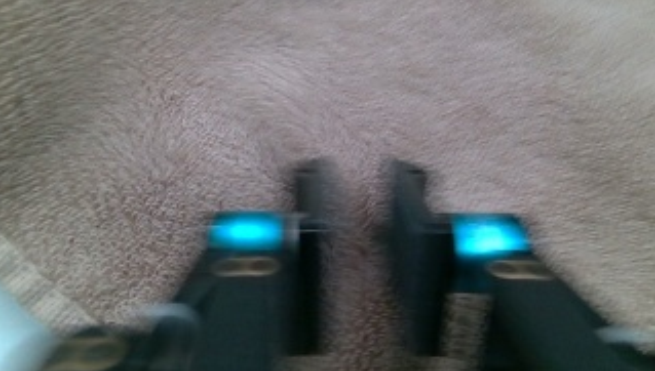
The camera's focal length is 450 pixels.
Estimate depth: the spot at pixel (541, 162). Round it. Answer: About 13 centimeters.
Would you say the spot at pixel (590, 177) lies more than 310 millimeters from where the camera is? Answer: No.
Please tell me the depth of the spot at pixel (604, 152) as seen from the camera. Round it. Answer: About 14 centimeters.
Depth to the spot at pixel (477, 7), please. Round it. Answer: About 17 centimeters.
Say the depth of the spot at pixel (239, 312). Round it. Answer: About 6 centimeters.
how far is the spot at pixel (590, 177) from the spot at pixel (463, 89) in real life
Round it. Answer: About 5 centimeters.
